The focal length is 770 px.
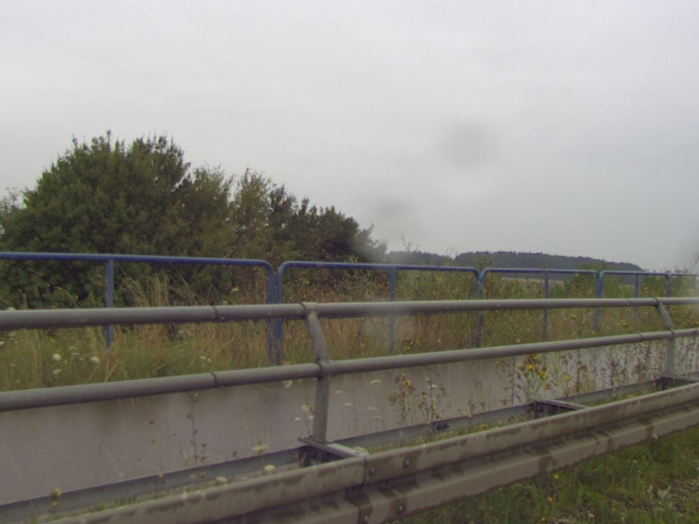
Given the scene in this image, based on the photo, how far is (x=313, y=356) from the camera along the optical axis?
811 centimetres

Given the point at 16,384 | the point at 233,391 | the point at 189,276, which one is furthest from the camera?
the point at 189,276

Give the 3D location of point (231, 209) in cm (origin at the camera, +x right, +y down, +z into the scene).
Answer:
(-530, -225, 3382)

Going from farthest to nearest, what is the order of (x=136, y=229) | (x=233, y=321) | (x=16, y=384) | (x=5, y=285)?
(x=136, y=229)
(x=5, y=285)
(x=233, y=321)
(x=16, y=384)

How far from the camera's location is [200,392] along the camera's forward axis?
6.98 m

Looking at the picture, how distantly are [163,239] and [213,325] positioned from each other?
23.2 m

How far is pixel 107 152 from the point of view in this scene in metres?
31.3

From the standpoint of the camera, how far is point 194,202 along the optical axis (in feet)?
110

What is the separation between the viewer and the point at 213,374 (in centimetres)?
729

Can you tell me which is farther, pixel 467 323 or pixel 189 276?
pixel 189 276

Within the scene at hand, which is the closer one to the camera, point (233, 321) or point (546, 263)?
point (233, 321)

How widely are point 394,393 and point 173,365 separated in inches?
82.9

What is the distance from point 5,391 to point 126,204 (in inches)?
983

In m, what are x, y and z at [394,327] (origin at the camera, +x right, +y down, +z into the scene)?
(0.52, 0.77, 9.60)

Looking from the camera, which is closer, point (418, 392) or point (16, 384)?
point (16, 384)

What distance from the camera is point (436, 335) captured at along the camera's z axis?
9964mm

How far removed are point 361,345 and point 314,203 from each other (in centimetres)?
2682

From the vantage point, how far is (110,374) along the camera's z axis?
20.9 ft

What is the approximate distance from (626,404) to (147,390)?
13.4 ft

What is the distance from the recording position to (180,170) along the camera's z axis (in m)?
33.6

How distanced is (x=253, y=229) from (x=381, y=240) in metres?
8.59

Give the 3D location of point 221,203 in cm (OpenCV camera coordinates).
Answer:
(-586, -262, 3461)

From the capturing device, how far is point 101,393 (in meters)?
6.37
